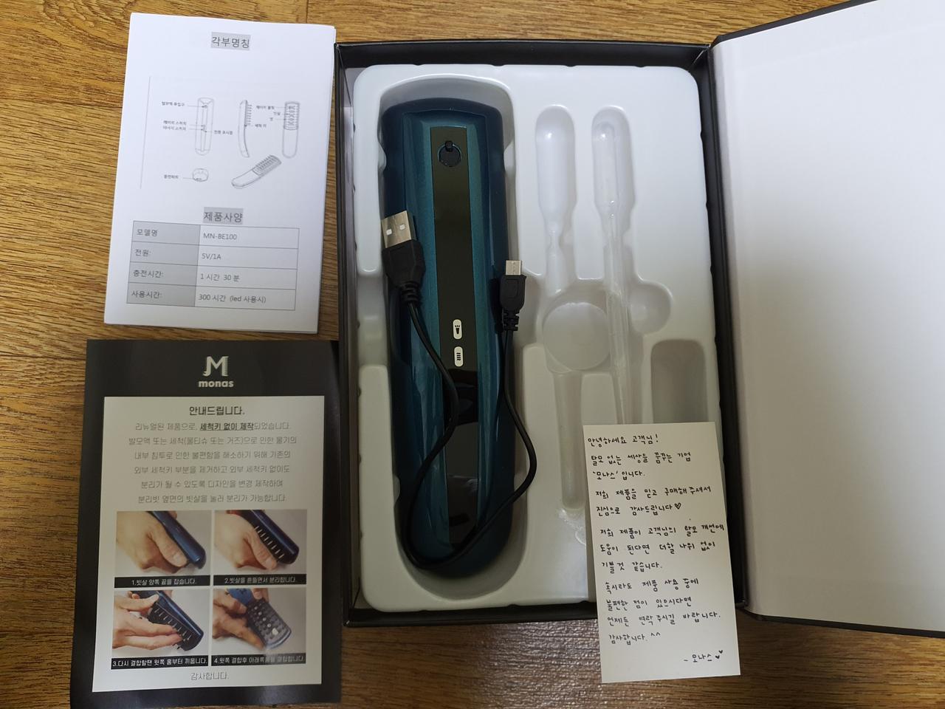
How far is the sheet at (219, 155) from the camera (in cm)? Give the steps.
Edges: (219, 18), (219, 330)
Physical span ~ 13.5 cm
Span in the image = 330 - 18 = 312 px
Focal length ~ 710 px
Depth = focal length * physical span / span in the image = 710 * 13.5 / 312 = 30.7 cm
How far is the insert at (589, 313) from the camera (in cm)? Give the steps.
Edges: (542, 64), (542, 609)
Physical span ~ 22.2 cm
Span in the image = 609 - 64 = 545 px
Depth = focal length * physical span / span in the image = 710 * 22.2 / 545 = 28.9 cm
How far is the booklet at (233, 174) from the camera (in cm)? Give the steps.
Edges: (219, 17), (219, 330)
Physical span ~ 13.5 cm
Span in the image = 330 - 17 = 313 px
Depth = focal length * physical span / span in the image = 710 * 13.5 / 313 = 30.6 cm
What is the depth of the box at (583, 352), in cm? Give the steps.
Edges: (539, 40), (539, 620)
Physical span ~ 23.5 cm
Span in the image = 620 - 40 = 580 px
Depth = focal length * physical span / span in the image = 710 * 23.5 / 580 = 28.8 cm
